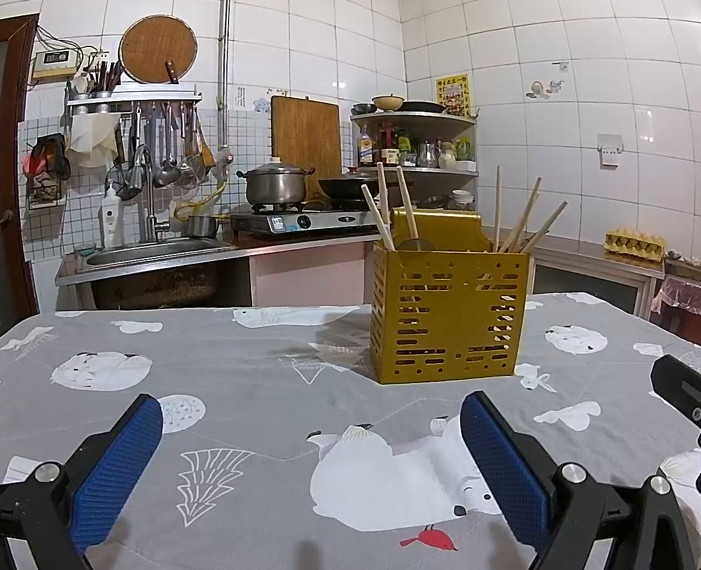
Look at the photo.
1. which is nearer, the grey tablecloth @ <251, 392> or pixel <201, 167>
grey tablecloth @ <251, 392>
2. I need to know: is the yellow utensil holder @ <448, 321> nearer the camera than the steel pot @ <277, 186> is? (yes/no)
Yes
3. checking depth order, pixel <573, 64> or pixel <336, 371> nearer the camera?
pixel <336, 371>
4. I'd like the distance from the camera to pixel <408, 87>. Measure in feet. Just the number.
7.5
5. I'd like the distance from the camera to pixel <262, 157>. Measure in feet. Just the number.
5.5
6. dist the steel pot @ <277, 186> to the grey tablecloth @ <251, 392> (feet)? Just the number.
3.8
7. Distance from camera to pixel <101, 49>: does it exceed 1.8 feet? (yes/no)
Yes
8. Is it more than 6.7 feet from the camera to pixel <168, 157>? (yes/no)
No
